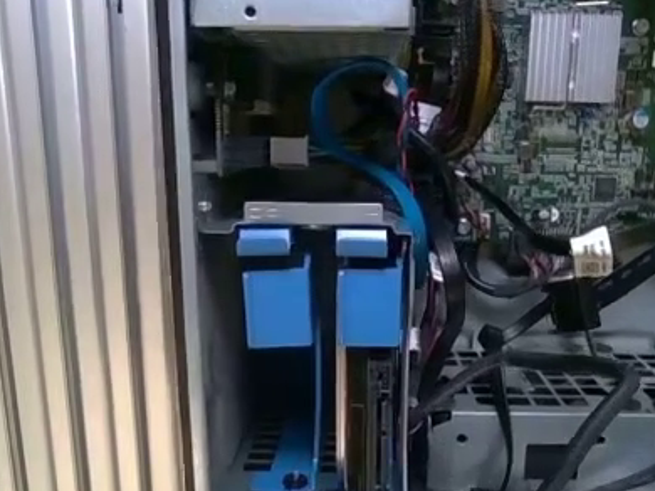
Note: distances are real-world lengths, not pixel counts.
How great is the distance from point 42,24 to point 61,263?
127 mm

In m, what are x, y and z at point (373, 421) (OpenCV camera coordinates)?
(0.016, 0.062, 0.229)

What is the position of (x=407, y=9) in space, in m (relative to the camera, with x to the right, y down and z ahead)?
(0.023, -0.066, 0.194)

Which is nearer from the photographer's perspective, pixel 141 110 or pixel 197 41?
pixel 197 41

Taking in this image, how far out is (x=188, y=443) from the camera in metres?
0.217

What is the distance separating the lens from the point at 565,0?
324 millimetres

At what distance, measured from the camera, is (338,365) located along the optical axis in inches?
8.96

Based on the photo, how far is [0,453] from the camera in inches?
15.82

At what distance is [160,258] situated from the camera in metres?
0.381

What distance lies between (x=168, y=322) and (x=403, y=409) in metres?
0.197

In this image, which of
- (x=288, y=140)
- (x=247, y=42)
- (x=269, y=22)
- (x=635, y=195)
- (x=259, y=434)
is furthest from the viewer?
(x=635, y=195)

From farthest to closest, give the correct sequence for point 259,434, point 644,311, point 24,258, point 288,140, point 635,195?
point 24,258, point 644,311, point 635,195, point 259,434, point 288,140

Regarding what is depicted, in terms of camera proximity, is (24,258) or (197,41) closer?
(197,41)

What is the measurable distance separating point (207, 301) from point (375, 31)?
10.2 cm

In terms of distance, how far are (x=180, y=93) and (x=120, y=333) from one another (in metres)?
0.227

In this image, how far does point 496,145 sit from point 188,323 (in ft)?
0.646

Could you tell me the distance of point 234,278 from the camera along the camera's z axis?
0.799 feet

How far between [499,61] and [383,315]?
4.51 inches

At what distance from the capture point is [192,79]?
20.2 centimetres

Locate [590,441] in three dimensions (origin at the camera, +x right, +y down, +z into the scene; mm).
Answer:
(113, 84, 273)

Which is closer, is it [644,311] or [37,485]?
[644,311]

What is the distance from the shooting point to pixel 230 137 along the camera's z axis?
0.228m

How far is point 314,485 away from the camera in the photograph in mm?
259
